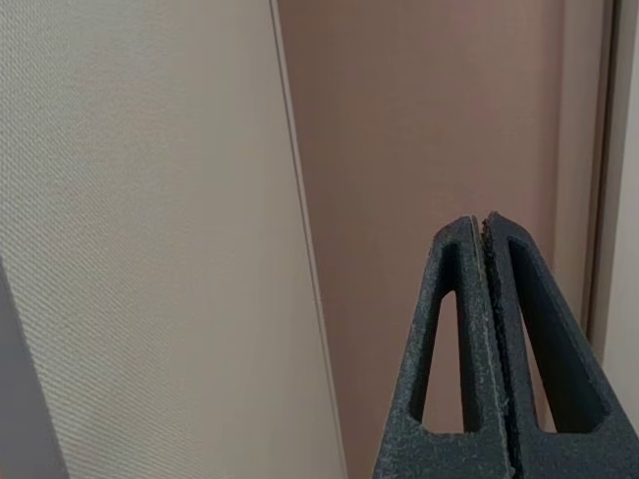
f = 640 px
What's the distance from my viewpoint to pixel [440, 164]?
Around 59.3cm.
What depth would a depth sensor at the camera report for pixel [530, 76]?
Around 54.6cm.
Determine the distance from pixel [292, 36] to pixel [576, 26].
Around 24.1cm.
Give me the depth of pixel [50, 423].
Around 19.1cm.
Camera-to-pixel [292, 36] range?
Around 55.8cm.
Depth comparison between pixel [576, 26] and pixel [352, 244]: which is farther?
Pixel [352, 244].
Let me know the depth of pixel [587, 275].
Around 60.5cm.
What's the spatial distance between pixel [50, 423] and pixel [352, 244]?
Around 46.4cm.
